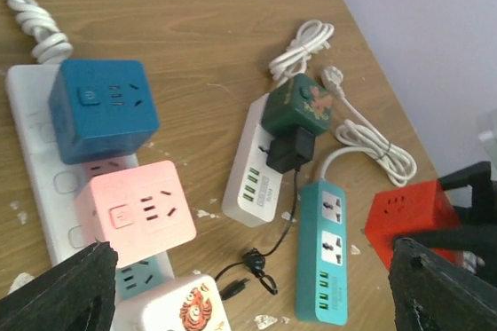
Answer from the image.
Input: Measuring the gap starting at the gripper and ending at the green cube at (x=301, y=103), which direction would the ruler point, from the camera's view, left or right?
Output: right
Input: Does the blue cube at (x=102, y=106) sit sideways between the teal power strip at (x=320, y=302) and the image's left edge?
Output: yes
Input: Which would a tape measure from the camera show a smaller reading for, the blue cube at (x=102, y=106) or the green cube at (x=301, y=103)?
Output: the blue cube
Input: Suppose scene points in front of the lens get negative z values. Which object's z is the maximum of the two, the blue cube at (x=102, y=106) or the teal power strip at (x=320, y=302)?
Output: the blue cube
Input: If the gripper slid straight sideways into the teal power strip at (x=320, y=302), which side of the teal power strip at (x=320, y=302), as the camera sees it, would take the hit, left or right?
Output: left
Input: To make the green cube at (x=301, y=103)'s bounding box enclose the blue cube at (x=102, y=106) as well, do you extend it on the right or left side?
Output: left
